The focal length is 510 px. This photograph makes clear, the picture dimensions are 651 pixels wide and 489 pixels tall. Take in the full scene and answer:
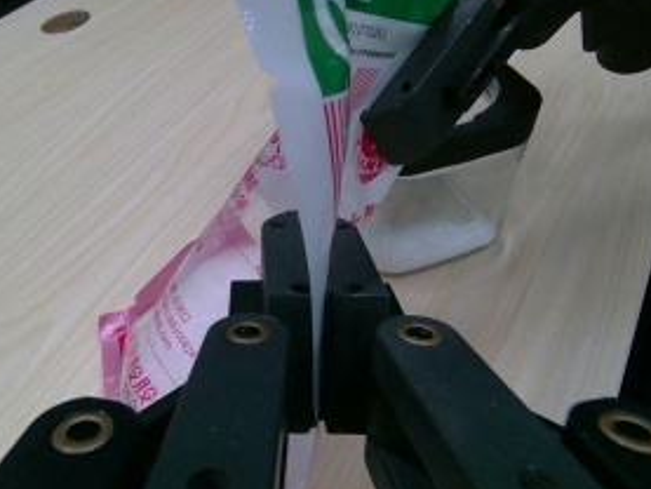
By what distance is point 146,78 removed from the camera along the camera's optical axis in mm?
401

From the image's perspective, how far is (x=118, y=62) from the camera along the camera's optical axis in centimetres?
42.4

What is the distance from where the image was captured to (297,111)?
76 millimetres

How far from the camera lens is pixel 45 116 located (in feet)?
1.224

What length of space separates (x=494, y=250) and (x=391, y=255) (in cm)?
5.6

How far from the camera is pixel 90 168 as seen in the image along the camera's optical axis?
1.076 ft

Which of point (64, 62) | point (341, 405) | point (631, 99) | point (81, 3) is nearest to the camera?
point (341, 405)

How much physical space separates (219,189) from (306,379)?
0.785 feet

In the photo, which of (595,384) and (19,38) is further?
(19,38)

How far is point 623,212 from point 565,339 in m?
0.091

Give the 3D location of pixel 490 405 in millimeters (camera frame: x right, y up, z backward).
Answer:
(19, -19, -62)

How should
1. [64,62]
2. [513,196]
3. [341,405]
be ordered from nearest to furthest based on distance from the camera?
[341,405] < [513,196] < [64,62]

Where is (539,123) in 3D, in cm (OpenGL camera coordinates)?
(13.2, 7.5, -33.4)

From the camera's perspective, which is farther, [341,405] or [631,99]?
[631,99]

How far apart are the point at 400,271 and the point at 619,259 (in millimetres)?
105

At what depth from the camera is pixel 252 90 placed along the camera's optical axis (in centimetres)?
38.0

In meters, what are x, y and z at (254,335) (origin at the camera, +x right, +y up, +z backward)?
(-0.011, -0.014, -0.078)

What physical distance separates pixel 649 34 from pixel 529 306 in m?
0.116

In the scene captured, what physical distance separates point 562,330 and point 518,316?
1.9 cm

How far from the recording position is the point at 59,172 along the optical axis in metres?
0.327

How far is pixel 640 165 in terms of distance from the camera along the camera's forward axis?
304 mm

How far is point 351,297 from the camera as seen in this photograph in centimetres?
8.3

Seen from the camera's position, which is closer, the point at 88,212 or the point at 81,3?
the point at 88,212
